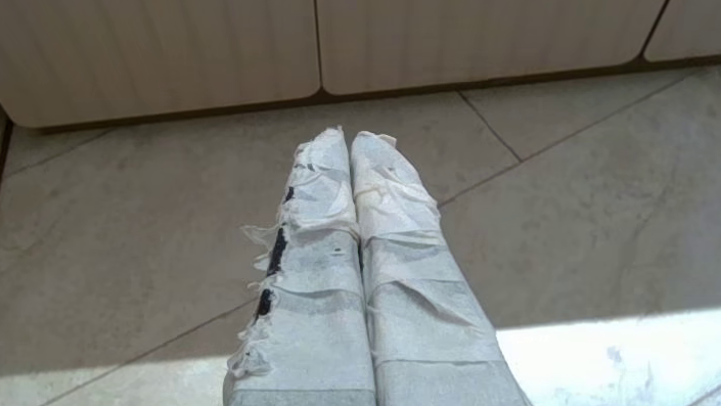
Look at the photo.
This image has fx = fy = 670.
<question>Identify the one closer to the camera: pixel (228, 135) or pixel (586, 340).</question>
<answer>pixel (586, 340)</answer>
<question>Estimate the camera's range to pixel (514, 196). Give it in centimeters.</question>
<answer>87.0 cm</answer>
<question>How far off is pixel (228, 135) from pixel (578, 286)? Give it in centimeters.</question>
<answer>49.1 cm</answer>
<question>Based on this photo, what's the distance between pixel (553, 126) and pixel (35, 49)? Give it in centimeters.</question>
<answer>67.1 cm</answer>
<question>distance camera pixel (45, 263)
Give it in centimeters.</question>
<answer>81.2 cm</answer>
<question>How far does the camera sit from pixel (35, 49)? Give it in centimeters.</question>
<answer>74.6 cm</answer>
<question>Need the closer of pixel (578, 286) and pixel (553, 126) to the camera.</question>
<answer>pixel (578, 286)</answer>
